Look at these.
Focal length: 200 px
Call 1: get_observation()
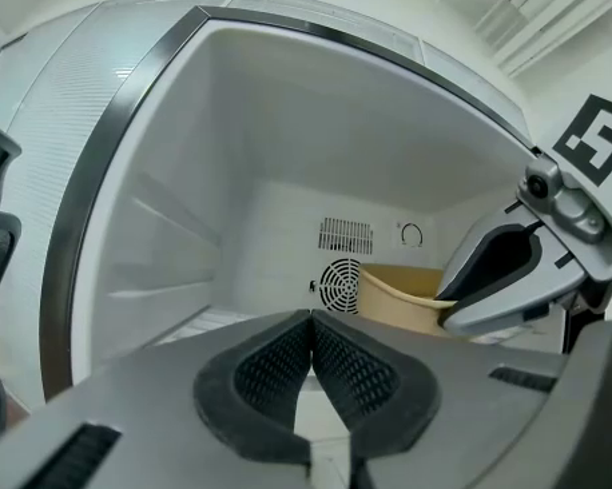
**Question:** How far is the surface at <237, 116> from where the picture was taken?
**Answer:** 14.2 centimeters

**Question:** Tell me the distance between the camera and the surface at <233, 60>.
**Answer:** 9.6 centimeters

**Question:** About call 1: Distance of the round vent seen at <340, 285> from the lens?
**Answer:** 29.1 centimeters

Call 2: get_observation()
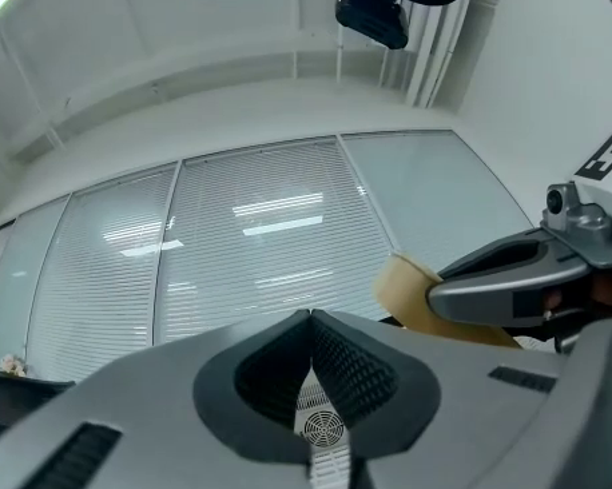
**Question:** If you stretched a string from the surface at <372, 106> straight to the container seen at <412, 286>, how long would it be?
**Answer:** 178.1 centimeters

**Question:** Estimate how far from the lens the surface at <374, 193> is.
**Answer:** 100.8 centimeters

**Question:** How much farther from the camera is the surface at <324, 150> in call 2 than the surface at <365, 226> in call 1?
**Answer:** 85.3 centimeters

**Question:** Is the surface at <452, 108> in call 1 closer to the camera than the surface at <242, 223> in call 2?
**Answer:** Yes

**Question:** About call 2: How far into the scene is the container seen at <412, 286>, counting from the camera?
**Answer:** 14.2 centimeters

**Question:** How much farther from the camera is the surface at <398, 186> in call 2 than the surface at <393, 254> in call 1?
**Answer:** 70.4 centimeters

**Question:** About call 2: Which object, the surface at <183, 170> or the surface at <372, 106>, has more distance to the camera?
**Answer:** The surface at <372, 106>

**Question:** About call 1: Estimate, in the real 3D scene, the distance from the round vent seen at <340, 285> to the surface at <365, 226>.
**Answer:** 10.2 centimeters

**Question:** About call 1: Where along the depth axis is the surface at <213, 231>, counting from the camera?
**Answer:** 19.6 centimeters

